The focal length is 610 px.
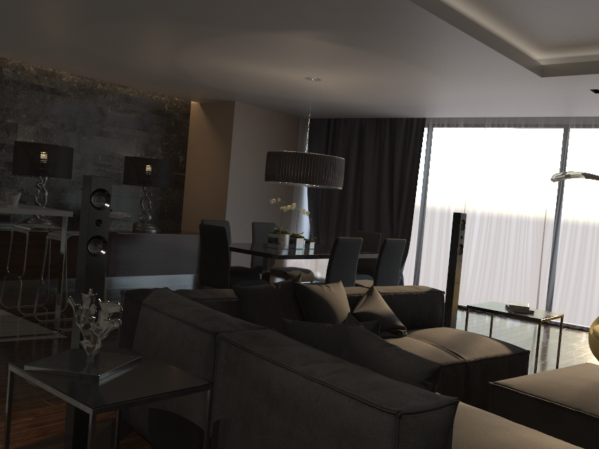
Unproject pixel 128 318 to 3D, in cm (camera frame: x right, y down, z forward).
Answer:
(-86, 48, 323)

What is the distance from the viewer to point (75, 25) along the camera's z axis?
519 cm

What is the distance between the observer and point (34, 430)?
10.4 feet

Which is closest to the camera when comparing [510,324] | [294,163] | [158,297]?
[158,297]

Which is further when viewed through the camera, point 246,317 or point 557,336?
point 557,336

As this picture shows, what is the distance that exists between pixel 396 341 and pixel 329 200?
18.6 feet

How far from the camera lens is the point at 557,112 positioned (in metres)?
6.56

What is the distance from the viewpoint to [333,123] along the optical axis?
9.13m

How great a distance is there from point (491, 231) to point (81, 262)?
6051mm

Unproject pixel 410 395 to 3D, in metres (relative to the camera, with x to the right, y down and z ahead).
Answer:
(0.33, 0.51, 1.79)

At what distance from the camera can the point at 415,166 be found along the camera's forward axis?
8.34m

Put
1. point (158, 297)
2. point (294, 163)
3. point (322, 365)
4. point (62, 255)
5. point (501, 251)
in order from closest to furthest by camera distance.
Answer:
point (322, 365) < point (158, 297) < point (62, 255) < point (294, 163) < point (501, 251)

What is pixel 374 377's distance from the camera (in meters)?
1.94

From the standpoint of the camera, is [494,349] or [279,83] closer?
[494,349]

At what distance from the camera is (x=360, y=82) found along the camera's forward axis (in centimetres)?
614

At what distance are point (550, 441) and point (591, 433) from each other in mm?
536

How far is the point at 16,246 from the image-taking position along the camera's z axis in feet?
22.1

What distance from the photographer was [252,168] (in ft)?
28.2

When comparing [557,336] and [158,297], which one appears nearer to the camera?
[158,297]

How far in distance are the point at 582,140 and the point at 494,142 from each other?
3.66 ft

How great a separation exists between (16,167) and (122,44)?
222 cm

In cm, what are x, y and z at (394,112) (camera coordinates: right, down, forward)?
(123, -145, 780)

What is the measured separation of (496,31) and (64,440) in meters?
3.94
